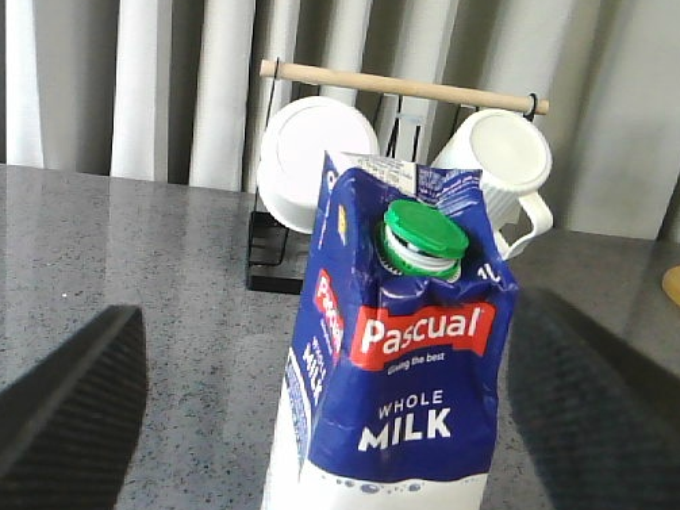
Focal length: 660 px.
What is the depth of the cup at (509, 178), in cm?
48.5
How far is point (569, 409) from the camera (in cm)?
9.3
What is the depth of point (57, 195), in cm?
64.1
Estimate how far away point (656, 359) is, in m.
0.542
